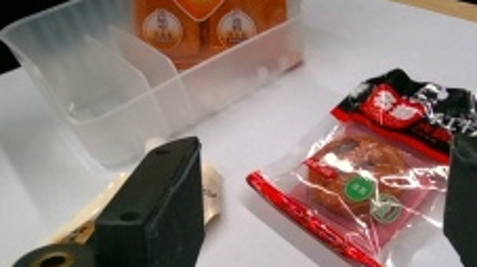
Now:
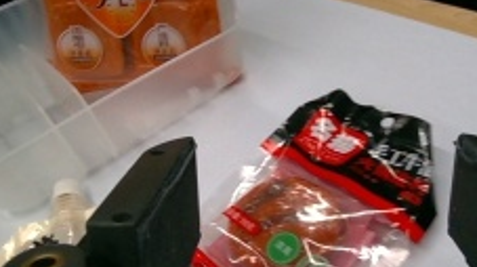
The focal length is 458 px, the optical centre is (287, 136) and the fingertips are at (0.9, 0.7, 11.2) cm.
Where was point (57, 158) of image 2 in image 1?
[146, 121]
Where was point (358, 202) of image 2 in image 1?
[421, 157]
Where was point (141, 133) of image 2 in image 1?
[216, 105]
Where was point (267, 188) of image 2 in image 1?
[341, 144]
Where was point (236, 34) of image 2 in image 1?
[299, 23]
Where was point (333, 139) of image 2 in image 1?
[394, 109]
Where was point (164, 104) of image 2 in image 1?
[236, 80]
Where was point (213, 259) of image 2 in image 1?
[295, 200]
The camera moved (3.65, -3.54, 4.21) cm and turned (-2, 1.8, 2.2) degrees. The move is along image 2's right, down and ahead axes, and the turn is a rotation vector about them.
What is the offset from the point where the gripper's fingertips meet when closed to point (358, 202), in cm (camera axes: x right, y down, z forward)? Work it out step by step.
Same point in image 1: (421, 157)
Lens distortion: small
Corrected for the turn = (421, 157) rotated by (2, -1.8, -2.2) degrees = (406, 136)
Parallax in y = 136 − 202 = -66 px
Pixels from centre = 136 − 136 = 0 px
Depth = (focal length × move down − pixels from centre × move ahead) ÷ parallax = (458 × (-3.54) − 0 × 4.21) ÷ (-66) = (-1621.32 − 0) ÷ (-66) = -1621.32 ÷ (-66) = 24.6 cm
Right of the camera = (x − centre x) × depth ÷ focal length = (358 − 287) × 24.6 ÷ 458 = 3.8 cm
Down from the camera = (y − centre y) × depth ÷ focal length = (202 − 136) × 24.6 ÷ 458 = 3.5 cm
Offset = (right, down, depth) − fingertips = (3.8, 3.5, 24.6) − (0.9, 0.7, 11.2) = (2.9, 2.8, 13.4) cm
Between the fingers? no
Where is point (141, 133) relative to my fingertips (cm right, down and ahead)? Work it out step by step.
Same point in image 1: (216, 105)
Lens distortion: small
Corrected for the turn = (216, 105) rotated by (2, -1.8, -2.2) degrees = (200, 92)
Parallax in x = 200 − 141 = 59 px
Pixels from centre = 200 − 287 = -87 px
Depth = (focal length × move right − pixels from centre × move ahead) ÷ parallax = (458 × 3.65 − (-87) × 4.21) ÷ 59 = (1671.7 − (-366.27)) ÷ 59 = 2037.97 ÷ 59 = 34.5 cm
Right of the camera = (x − centre x) × depth ÷ focal length = (141 − 287) × 34.5 ÷ 458 = -11.0 cm
Down from the camera = (y − centre y) × depth ÷ focal length = (133 − 136) × 34.5 ÷ 458 = -0.2 cm
Offset = (right, down, depth) − fingertips = (-11.0, -0.2, 34.5) − (0.9, 0.7, 11.2) = (-11.9, -0.9, 23.3) cm
Between the fingers? no
